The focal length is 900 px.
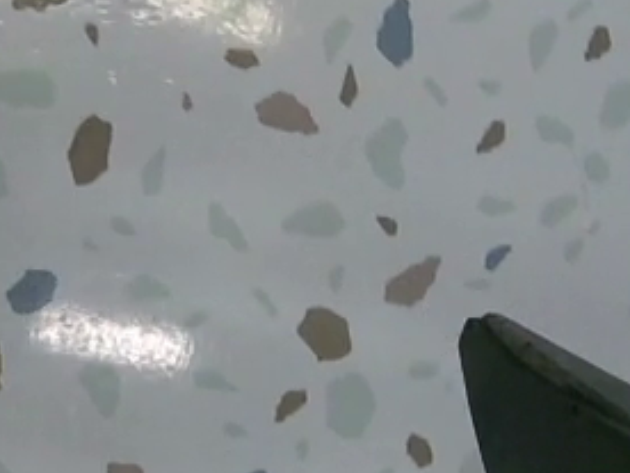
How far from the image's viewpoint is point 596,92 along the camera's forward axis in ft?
1.043

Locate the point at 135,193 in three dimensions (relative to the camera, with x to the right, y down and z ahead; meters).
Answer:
(-0.054, -0.013, 0.268)

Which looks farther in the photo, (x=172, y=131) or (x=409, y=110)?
(x=409, y=110)

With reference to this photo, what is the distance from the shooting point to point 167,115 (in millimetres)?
267

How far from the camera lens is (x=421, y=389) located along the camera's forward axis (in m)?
0.317

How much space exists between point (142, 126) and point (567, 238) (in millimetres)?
155

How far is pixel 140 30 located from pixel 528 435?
7.05 inches

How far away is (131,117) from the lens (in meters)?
0.263

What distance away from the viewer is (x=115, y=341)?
0.275 m

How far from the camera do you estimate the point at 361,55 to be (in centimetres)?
28.5

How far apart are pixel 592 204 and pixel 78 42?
18.5 cm

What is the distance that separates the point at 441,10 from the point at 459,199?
2.46 inches

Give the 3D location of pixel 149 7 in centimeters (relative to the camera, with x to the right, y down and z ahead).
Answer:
(-4.9, -6.7, 25.9)

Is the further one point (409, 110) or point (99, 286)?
point (409, 110)

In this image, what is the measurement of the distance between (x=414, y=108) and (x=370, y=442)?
114mm

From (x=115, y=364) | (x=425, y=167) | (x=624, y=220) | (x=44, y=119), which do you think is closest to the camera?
(x=44, y=119)

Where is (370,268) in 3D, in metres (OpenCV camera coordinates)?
(0.018, 0.010, 0.301)

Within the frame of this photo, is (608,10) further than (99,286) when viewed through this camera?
Yes

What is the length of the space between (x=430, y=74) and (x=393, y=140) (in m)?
0.024

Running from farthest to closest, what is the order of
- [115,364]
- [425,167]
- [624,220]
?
[624,220]
[425,167]
[115,364]

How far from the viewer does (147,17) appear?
0.849 ft

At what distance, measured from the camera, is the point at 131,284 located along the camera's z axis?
0.273 meters

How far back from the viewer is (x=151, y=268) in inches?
10.81
